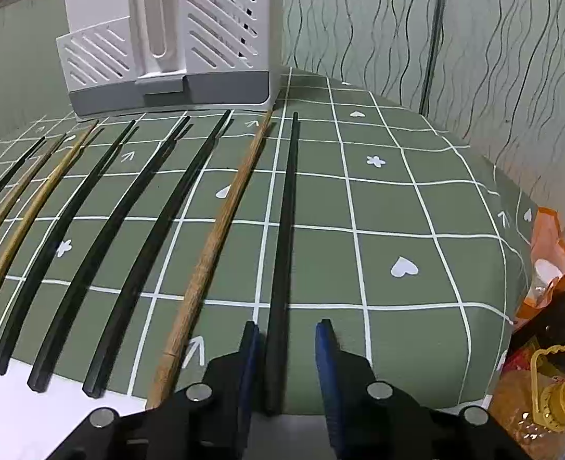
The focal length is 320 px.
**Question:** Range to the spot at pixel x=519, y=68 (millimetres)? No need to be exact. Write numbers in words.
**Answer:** Four hundred one millimetres.

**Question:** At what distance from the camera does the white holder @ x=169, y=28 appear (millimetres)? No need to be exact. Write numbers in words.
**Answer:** Two hundred forty-two millimetres.

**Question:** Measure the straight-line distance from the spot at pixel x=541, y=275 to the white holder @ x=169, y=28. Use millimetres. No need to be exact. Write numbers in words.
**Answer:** Six hundred forty-nine millimetres.

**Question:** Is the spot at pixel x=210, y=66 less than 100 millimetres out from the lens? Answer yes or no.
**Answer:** No.

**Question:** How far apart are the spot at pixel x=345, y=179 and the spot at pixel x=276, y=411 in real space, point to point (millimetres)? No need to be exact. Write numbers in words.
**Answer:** One hundred fifty millimetres.

